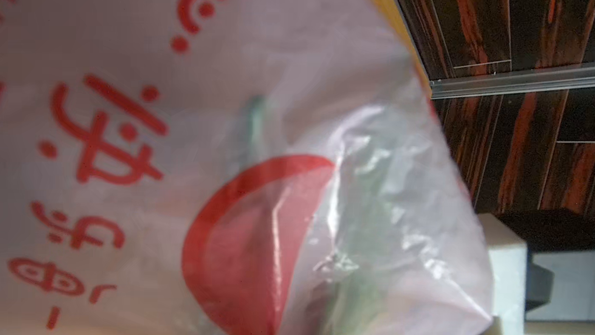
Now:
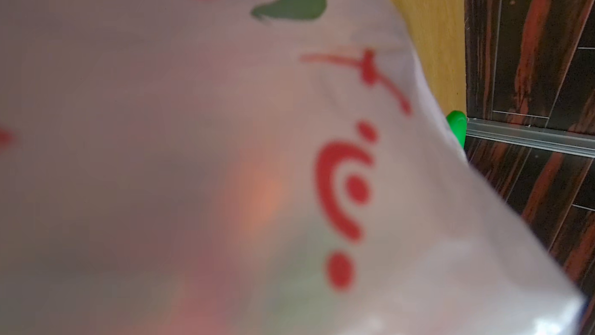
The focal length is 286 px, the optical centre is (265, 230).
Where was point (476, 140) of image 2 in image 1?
[446, 101]
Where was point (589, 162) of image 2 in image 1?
[565, 94]
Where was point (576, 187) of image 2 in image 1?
[557, 123]
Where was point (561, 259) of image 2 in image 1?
[556, 200]
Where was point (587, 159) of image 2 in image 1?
[562, 91]
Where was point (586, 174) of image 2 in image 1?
[564, 107]
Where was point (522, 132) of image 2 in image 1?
[489, 82]
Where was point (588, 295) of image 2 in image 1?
hidden
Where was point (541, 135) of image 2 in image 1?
[509, 79]
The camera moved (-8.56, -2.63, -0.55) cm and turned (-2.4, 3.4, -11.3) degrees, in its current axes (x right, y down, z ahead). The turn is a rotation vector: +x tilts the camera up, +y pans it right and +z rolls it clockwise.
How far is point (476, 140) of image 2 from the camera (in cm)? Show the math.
Match in image 1: (446, 101)
Lens distortion: small, but non-square pixels can throw off triangulation
Depth ≈ 78.9 cm
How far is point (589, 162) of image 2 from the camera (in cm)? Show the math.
Match in image 1: (565, 94)
Lens distortion: small, but non-square pixels can throw off triangulation
Depth ≈ 65.3 cm
